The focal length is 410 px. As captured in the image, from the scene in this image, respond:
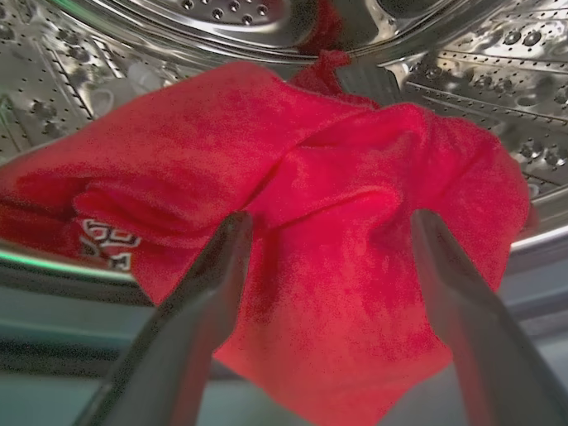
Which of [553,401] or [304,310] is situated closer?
[553,401]

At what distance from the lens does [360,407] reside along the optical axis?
123 millimetres

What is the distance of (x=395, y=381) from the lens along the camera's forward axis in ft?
0.388

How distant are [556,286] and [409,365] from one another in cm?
6.0

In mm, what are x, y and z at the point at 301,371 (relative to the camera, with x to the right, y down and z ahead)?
(5, 46, 119)

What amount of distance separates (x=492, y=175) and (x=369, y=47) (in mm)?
283

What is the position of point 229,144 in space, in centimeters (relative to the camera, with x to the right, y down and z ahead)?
(-1.6, -2.1, 12.5)

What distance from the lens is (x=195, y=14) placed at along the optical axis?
0.371 metres

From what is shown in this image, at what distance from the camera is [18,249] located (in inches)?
5.12

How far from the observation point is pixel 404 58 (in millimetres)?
376

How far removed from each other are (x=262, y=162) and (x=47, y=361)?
8.1cm

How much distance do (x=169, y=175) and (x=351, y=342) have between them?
0.239 ft

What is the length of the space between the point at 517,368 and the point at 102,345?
118 millimetres

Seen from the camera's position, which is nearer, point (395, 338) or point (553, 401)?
point (553, 401)

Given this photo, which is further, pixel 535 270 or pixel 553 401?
pixel 535 270

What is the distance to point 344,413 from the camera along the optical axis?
123mm

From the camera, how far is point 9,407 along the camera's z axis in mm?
109

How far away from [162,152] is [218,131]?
0.018 meters

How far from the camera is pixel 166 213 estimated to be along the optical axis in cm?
12.9

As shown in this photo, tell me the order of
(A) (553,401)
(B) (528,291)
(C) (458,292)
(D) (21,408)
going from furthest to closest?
(B) (528,291)
(D) (21,408)
(C) (458,292)
(A) (553,401)

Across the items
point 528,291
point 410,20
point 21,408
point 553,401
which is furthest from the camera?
point 410,20

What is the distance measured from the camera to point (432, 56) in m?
0.358

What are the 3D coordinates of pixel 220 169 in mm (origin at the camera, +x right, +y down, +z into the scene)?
(-19, -13, 127)
